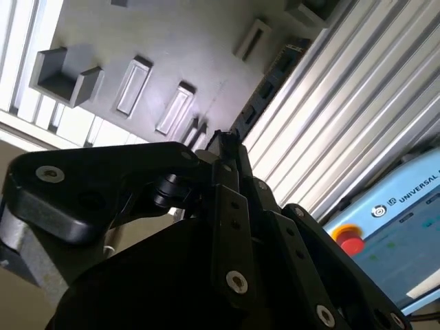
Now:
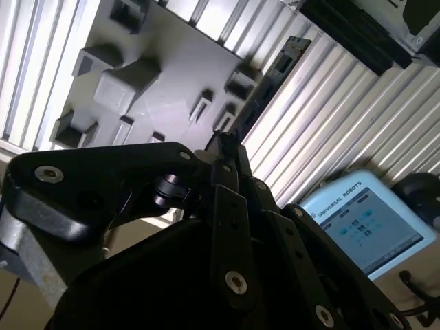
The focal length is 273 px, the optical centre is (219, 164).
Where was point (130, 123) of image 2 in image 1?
[148, 66]
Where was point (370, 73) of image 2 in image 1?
out of view
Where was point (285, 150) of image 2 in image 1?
[358, 114]
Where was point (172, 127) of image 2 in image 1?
[206, 75]
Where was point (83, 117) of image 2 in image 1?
[80, 57]
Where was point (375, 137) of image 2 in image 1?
out of view
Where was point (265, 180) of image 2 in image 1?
[325, 156]
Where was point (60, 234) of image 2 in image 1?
on the gripper
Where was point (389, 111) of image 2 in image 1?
out of view
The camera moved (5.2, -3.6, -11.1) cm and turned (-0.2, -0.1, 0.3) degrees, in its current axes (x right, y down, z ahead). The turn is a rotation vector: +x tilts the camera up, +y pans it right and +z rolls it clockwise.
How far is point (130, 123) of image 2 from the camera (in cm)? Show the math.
Match in image 1: (148, 66)
Lens distortion: small
Without the rotation = (148, 66) rotated by (0.2, 0.1, -0.3) degrees = (148, 65)
Shift in y = 65 − 123 = -58 px
Pixels from centre = 65 − 164 = -99 px
Depth = (focal length × move down − pixels from centre × move ahead) / shift = (273 × (-3.6) − (-99) × (-11.1)) / (-58) = (-982.8 − 1098.9) / (-58) = -2081.7 / (-58) = 35.9 cm
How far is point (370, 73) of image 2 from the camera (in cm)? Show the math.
Match in image 1: out of view, so can't triangulate
Depth ≈ 35.2 cm
